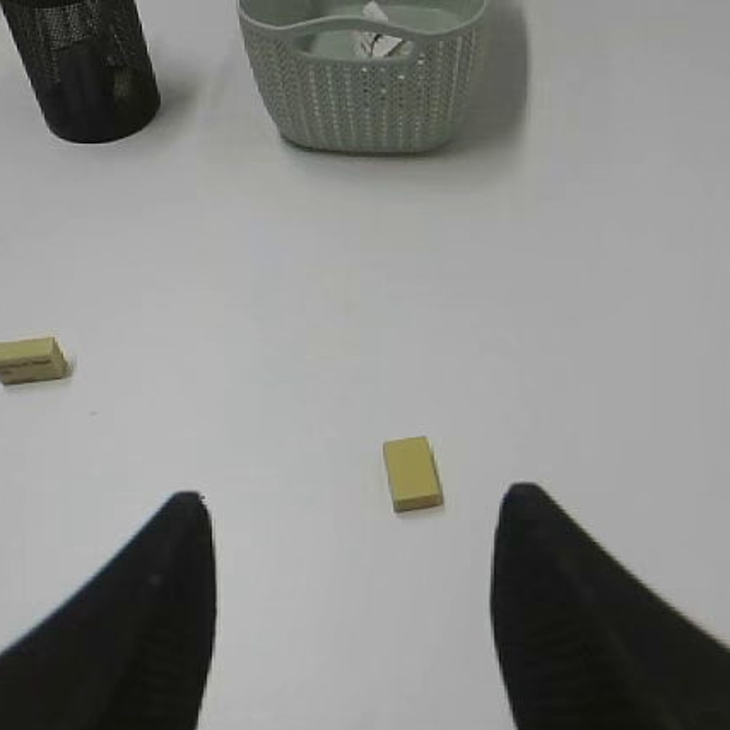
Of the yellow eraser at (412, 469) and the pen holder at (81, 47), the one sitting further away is the pen holder.
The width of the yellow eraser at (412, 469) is 21 mm.
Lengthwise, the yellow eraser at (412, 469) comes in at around 32 mm.
